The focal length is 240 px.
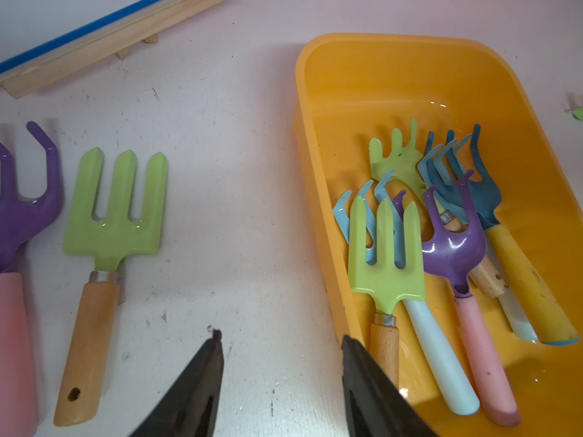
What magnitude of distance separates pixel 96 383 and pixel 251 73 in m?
0.290

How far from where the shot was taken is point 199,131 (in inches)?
9.33

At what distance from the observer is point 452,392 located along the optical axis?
220 millimetres

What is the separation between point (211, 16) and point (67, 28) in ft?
0.488

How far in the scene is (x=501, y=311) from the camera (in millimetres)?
270

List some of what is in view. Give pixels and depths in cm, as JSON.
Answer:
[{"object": "green fork", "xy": [115, 227], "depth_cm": 19.3}, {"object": "purple rake", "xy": [2, 227], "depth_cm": 17.1}, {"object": "pink handle", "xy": [485, 354], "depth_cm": 22.6}]

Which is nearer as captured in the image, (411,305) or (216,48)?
(411,305)

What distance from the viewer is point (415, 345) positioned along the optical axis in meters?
0.238

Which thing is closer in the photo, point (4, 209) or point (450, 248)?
point (4, 209)

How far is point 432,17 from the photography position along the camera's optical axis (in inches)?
14.96

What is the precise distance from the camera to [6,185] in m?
0.181

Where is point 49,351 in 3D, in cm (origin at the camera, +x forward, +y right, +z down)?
(16.8, -17.4, 9.0)

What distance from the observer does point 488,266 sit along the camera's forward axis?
0.245m

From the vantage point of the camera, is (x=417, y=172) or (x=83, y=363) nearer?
(x=83, y=363)

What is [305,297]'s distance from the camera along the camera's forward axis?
224mm

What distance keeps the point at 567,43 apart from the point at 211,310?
0.712m

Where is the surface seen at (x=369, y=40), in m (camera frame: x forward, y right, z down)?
(0.225, 0.070, -0.152)

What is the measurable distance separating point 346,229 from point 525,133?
0.210 m
